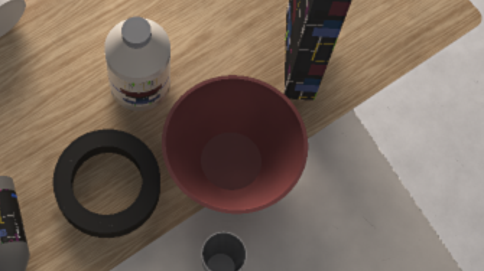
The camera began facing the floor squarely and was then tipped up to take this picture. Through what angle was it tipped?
20°
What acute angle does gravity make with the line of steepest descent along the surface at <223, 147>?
90°
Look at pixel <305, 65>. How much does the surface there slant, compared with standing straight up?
0°
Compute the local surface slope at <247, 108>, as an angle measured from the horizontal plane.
55°
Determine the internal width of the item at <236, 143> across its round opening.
14 cm
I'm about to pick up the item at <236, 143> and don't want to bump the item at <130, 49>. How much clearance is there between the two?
3 cm
